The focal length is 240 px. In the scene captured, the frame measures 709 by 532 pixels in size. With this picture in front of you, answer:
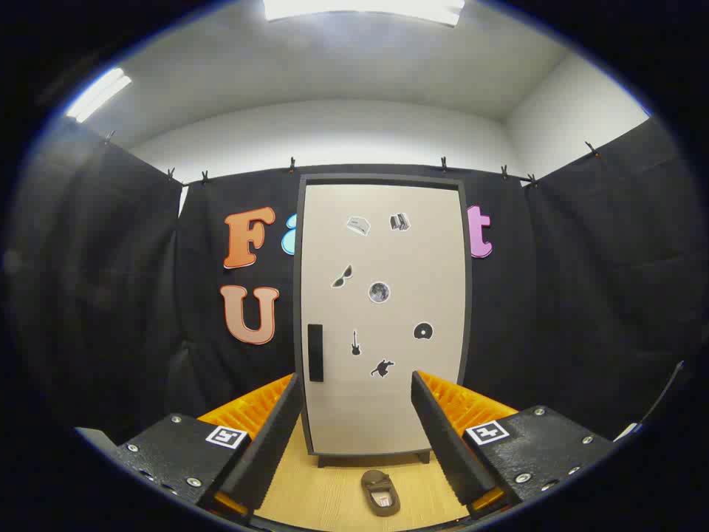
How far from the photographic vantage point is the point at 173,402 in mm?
709

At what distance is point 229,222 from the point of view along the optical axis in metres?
1.044

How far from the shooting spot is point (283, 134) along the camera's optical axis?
1275mm

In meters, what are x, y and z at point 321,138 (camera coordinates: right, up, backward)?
(-0.200, 0.899, -1.284)

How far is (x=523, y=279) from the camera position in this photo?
999mm

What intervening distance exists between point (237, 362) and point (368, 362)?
78.4 centimetres

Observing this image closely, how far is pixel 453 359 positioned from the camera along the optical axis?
0.458 metres

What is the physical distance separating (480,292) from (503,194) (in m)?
0.627

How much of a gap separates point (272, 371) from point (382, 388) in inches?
26.27

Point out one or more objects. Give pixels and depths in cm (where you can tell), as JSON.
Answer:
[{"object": "shut shoe cabinet", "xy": [384, 309], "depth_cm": 47.2}, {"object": "desk", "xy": [326, 496]}]

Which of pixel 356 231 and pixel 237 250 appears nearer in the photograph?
pixel 356 231

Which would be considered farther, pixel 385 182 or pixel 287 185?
pixel 287 185

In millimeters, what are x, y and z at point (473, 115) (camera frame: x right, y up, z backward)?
(973, 1433, -1429)

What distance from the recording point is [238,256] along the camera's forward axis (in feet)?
3.309

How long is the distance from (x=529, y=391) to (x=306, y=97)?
256.3 centimetres

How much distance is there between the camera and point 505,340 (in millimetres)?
964

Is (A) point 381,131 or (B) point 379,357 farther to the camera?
(A) point 381,131

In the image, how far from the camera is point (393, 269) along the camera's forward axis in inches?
18.98
